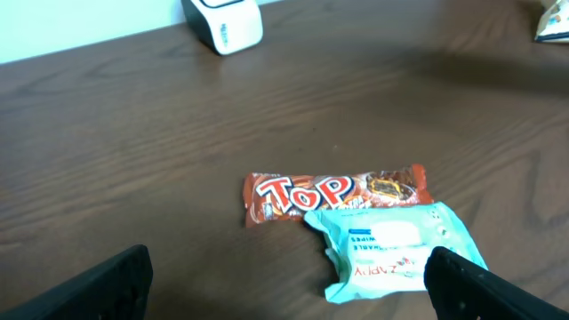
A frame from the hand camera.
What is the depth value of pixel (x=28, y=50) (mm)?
432 mm
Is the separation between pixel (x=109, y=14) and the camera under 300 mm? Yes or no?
no
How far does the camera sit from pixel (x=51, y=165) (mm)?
291 mm
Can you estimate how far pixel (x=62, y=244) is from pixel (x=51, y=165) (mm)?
100 mm
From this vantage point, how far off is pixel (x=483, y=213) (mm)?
266 mm
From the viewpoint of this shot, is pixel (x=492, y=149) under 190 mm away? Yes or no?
no
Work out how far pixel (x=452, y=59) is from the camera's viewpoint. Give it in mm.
457 mm
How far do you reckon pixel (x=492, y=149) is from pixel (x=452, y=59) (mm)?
204 mm
